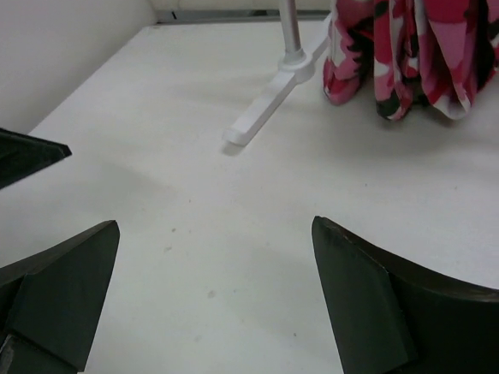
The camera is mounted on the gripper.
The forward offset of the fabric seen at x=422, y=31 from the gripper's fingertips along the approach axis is 23.8 cm.
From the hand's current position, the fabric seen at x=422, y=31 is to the right.
